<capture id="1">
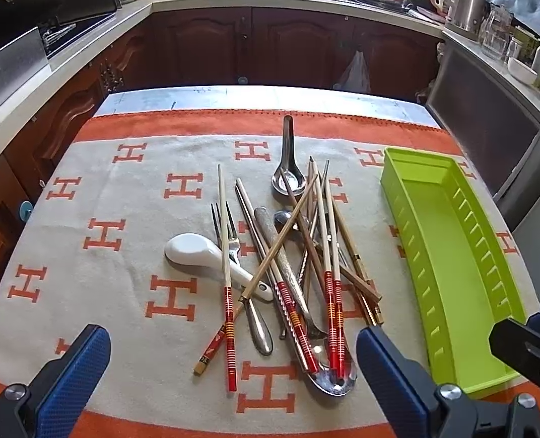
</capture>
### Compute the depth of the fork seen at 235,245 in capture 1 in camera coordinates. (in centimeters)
31.3

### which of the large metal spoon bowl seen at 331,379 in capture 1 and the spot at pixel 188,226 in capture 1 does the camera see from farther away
spot at pixel 188,226 in capture 1

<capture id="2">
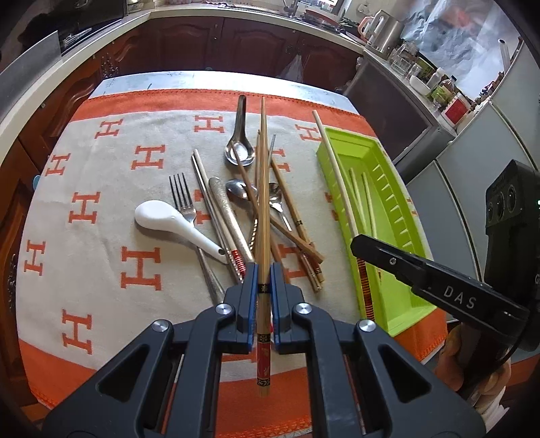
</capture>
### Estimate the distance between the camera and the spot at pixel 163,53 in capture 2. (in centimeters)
68.8

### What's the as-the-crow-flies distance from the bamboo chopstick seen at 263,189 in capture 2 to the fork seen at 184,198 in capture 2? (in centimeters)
11.6

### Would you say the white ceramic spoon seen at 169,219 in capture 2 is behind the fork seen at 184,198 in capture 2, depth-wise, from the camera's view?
Nope.

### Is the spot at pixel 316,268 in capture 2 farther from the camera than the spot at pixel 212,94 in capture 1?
Nope.

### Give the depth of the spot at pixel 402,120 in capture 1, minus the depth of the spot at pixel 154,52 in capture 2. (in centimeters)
-13.4

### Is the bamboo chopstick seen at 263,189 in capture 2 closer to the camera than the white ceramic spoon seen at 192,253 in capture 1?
Yep.

